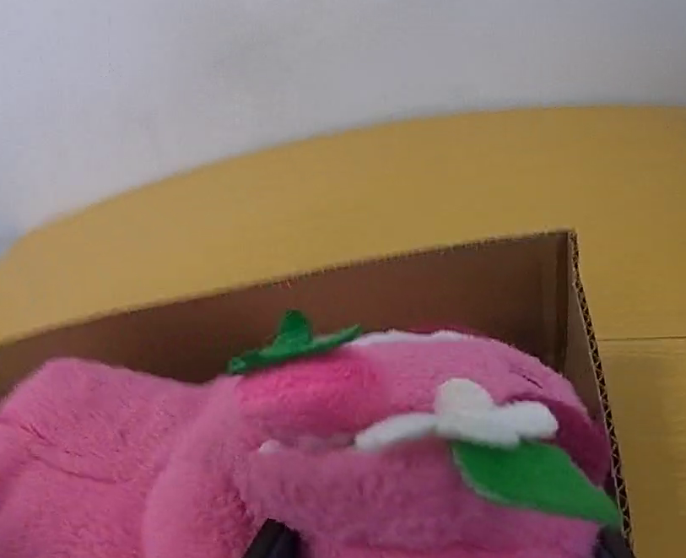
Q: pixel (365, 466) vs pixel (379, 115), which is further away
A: Pixel (379, 115) is the farther one.
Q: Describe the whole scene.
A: A fuzzy pink plush item with green leaf shapes and a white flower sits inside an open cardboard box. The box is on a yellow surface with a curved edge, in front of a pale, plain background. Dark tips, probably the gripper's, show at the bottom of the view.
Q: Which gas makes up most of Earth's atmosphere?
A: Nitrogen
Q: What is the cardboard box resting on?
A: A yellow tabletop
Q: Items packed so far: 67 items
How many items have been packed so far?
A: 67 items have been packed so far.
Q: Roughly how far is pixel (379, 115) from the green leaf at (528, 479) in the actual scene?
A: It's about 22.8in.
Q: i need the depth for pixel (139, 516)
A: Its depth is about 5.6in.
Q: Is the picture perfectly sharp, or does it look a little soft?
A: It looks a little soft, with some blur in the details.
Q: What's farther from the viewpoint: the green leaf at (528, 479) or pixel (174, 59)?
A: That's pixel (174, 59).
